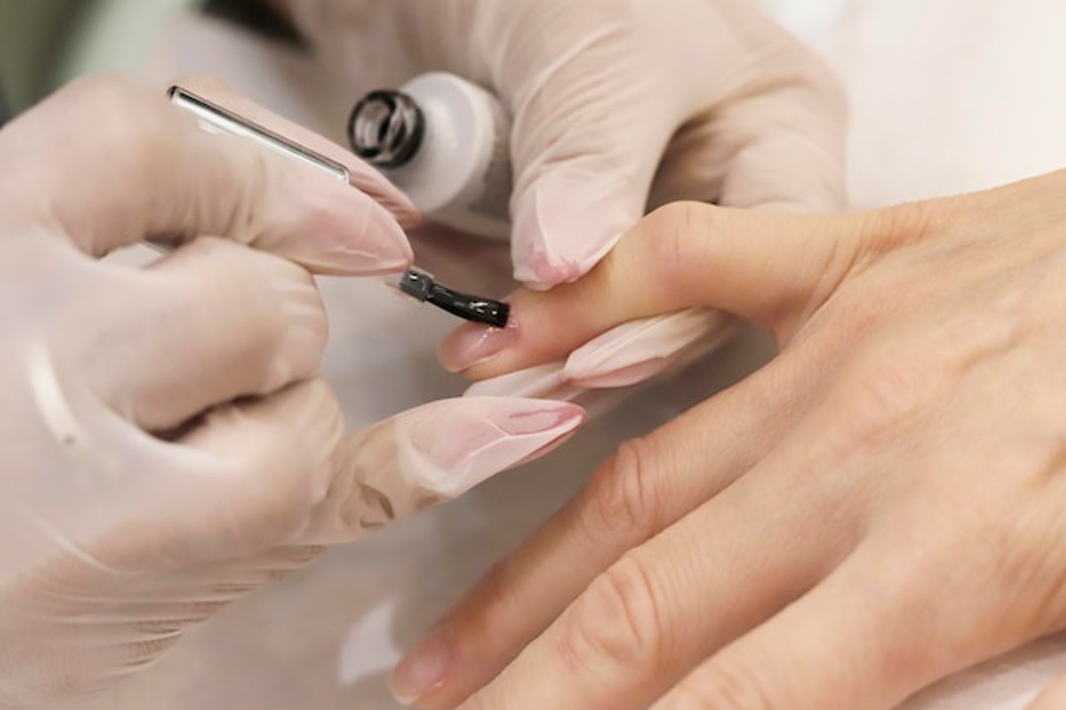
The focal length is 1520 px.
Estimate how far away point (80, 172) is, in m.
0.190
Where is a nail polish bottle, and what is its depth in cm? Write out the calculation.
Location: (441, 150)
Endpoints: (375, 91), (510, 218)
Size in pixels = √((510 - 375)² + (218 - 91)²) = 185 px
Actual size ≈ 3.2 cm
Distance = focal length × actual size / size in pixels = 1520 × 3.2 / 185 = 26.3 cm
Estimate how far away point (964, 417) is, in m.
0.210
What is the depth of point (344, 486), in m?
0.221
